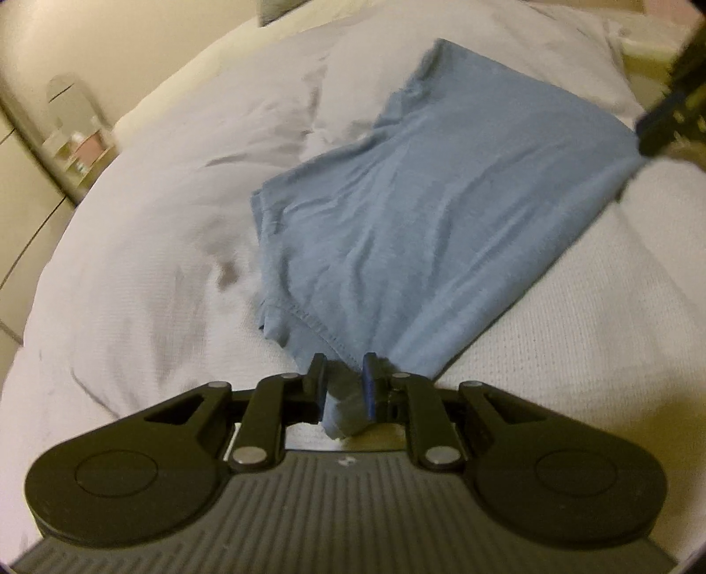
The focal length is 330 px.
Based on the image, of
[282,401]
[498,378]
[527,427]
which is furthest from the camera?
[498,378]

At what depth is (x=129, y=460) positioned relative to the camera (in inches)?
1.96

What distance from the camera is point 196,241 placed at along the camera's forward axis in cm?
25.6

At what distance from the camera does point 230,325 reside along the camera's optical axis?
21.4cm

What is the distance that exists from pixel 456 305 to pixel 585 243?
73 mm

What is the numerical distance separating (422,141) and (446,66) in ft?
0.339

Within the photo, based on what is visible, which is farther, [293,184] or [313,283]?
[293,184]

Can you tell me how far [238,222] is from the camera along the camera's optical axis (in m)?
0.276

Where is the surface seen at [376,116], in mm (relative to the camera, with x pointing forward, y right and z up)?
(307, 28, 173)

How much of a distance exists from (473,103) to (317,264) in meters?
0.191

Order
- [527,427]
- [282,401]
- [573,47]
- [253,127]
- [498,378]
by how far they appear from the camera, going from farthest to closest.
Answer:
[253,127] > [573,47] > [498,378] > [282,401] > [527,427]

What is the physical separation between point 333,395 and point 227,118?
452 millimetres

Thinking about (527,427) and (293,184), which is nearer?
(527,427)

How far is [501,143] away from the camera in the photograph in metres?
0.190

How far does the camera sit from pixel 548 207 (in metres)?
0.140

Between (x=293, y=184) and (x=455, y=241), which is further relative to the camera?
(x=293, y=184)

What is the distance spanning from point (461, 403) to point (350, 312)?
9.2cm

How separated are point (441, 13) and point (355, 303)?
1.320 feet

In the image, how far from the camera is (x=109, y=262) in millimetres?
284

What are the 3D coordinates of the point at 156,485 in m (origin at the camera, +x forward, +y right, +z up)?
(0.045, -0.036, -0.038)

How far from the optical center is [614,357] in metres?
0.093

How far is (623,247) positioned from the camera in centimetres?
11.4

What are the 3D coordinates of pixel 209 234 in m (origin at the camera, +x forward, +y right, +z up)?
(0.263, -0.120, 0.043)
